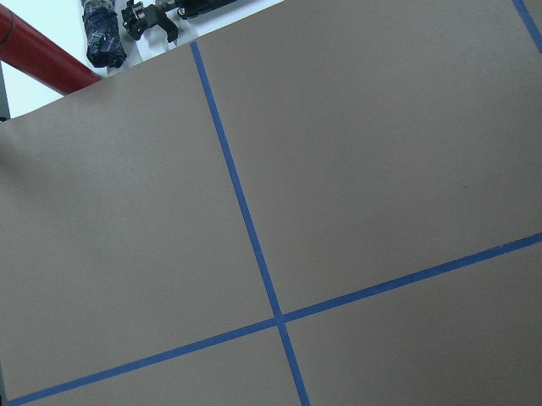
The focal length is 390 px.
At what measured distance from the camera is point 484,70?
47.3 centimetres

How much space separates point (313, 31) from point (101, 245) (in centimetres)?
40.9

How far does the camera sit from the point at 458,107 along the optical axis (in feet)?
1.554

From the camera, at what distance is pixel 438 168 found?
469mm

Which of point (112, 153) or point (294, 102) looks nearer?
point (294, 102)

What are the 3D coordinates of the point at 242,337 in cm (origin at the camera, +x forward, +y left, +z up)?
(48.8, 3.6, -16.3)

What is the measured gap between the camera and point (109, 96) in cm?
57.2

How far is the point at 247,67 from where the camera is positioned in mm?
535

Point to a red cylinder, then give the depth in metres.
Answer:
(42, 63), 0.564 metres

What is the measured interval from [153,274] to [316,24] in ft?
1.299

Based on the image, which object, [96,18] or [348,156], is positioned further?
[96,18]

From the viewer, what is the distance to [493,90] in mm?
468

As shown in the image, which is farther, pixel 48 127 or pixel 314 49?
pixel 48 127

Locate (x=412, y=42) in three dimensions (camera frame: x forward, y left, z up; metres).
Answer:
(0.495, -0.178, 0.205)

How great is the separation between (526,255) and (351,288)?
0.197 metres

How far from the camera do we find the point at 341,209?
485 millimetres

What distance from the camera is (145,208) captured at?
1.762ft

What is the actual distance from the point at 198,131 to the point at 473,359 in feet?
1.425
